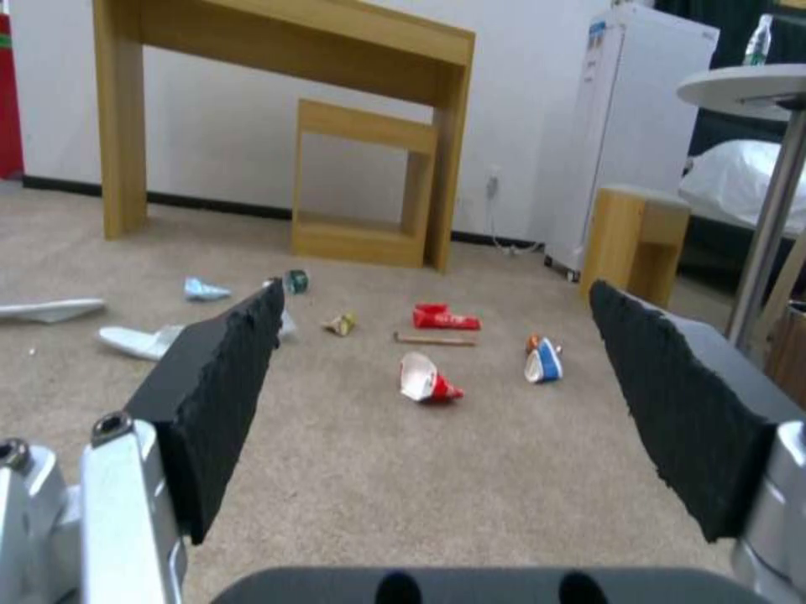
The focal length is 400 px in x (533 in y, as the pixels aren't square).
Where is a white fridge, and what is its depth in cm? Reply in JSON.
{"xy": [630, 131], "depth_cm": 201.5}
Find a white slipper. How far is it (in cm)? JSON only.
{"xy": [57, 311], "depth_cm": 94.8}
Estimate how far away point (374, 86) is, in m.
1.95
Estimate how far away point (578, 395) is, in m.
1.09
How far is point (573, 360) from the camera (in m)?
1.29
